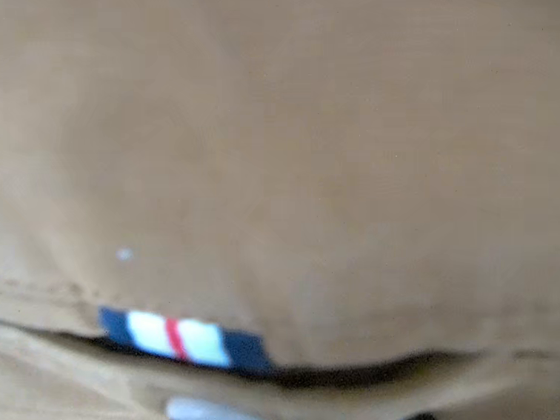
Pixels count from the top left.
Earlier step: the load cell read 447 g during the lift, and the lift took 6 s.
- Estimate the camera's range to the cloth @ (269, 7). (Unit: inches) Tell me briefly.
- Roughly 2.1 inches.
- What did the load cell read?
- The load cell read 447 g.
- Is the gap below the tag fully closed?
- No, it is slightly open.
- What is the depth value of the spot at (463, 351) (inches)? Tell me briefly.
- Roughly 3.2 inches from the viewpoint.
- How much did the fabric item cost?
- Can't tell from the photo.
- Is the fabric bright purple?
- No, the fabric is tan-brown.
